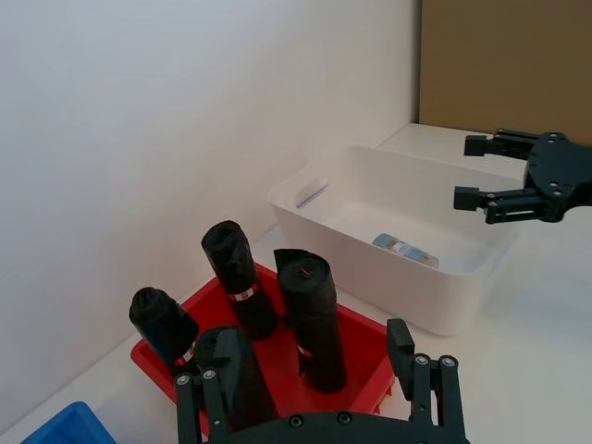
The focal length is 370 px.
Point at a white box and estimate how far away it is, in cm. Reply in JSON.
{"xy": [354, 194], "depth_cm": 64.1}
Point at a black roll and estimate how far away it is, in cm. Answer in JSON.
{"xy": [305, 279], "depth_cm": 30.6}
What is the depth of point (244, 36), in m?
0.51
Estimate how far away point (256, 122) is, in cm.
56.5
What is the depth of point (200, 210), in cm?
53.5
